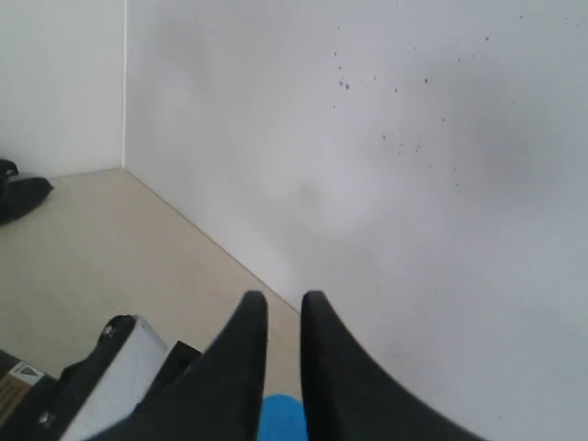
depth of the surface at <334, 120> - 492 mm
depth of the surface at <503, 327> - 404 mm
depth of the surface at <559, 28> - 320 mm
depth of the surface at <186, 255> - 694 mm
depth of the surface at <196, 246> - 722 mm
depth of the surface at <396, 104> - 432 mm
